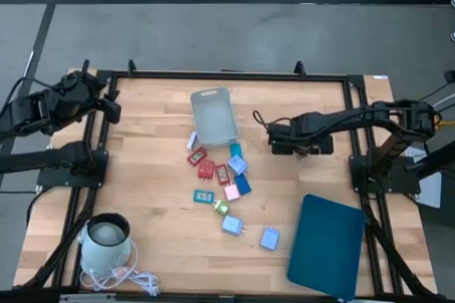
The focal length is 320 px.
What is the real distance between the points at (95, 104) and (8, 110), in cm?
18.6
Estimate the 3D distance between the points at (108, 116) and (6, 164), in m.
0.29
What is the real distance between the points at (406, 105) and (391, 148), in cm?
14.1
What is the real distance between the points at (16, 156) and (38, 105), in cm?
23.1
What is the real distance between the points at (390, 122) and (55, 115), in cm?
73.1
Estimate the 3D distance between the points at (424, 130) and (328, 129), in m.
0.20
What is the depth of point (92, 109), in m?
0.80
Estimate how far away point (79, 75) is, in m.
0.75
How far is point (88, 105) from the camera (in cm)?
77.8
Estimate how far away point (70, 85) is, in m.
0.68
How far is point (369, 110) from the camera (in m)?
0.72
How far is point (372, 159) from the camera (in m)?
0.91
